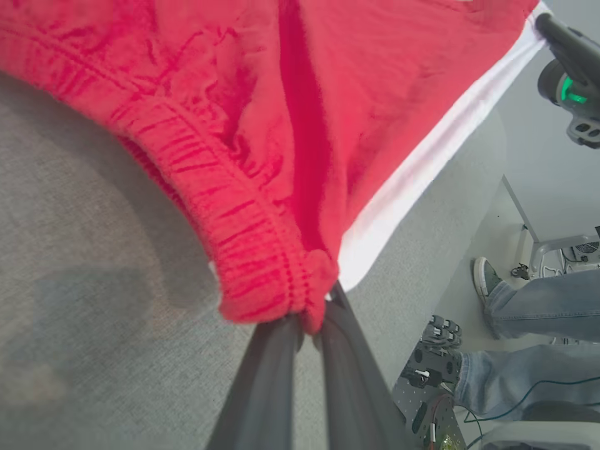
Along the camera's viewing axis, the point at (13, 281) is 13.4 centimetres out.
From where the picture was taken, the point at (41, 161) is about 14.9 centimetres away.
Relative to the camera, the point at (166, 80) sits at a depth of 13.6 centimetres.
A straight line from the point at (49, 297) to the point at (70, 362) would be 3.1 centimetres long.
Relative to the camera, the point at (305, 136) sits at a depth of 15.3 centimetres.
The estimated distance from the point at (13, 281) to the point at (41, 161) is 5.7 centimetres.
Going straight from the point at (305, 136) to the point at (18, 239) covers 13.8 centimetres.
